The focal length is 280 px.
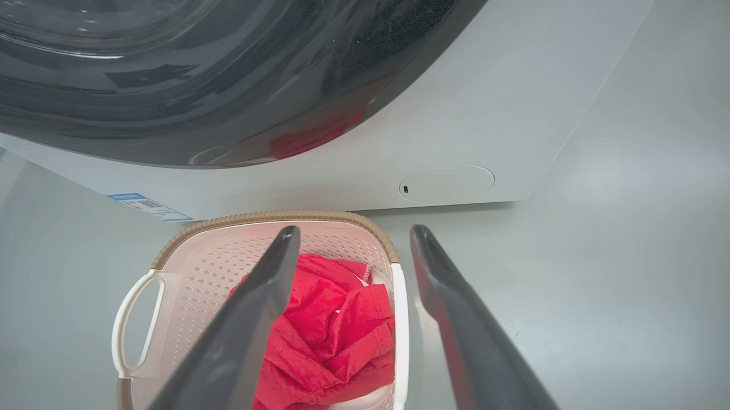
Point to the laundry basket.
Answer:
(217,261)

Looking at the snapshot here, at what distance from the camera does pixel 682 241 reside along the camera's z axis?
1.022ft

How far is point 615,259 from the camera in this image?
322 millimetres
